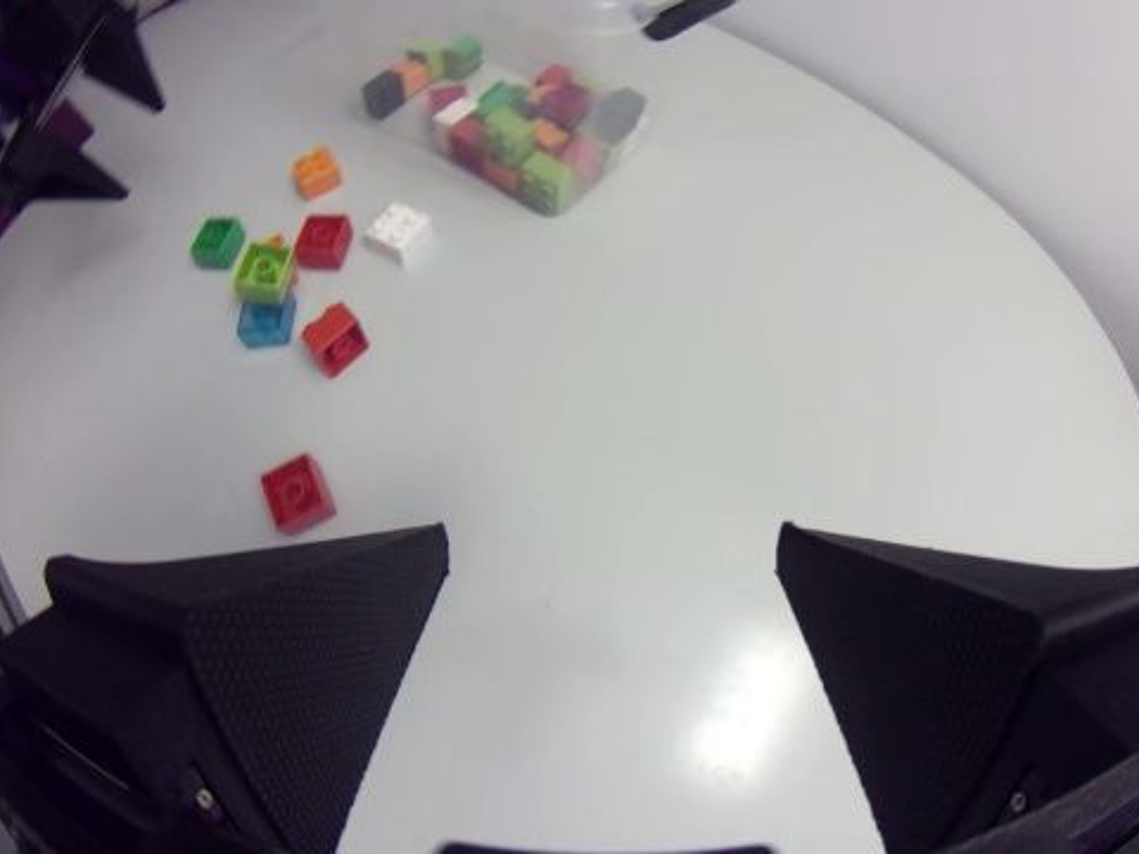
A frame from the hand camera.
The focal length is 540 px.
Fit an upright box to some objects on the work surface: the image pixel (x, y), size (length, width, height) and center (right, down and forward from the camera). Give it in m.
blue toy brick: [262, 326], [0.037, 0.028, 0.021], [-0.190, -0.060, 0.299] m

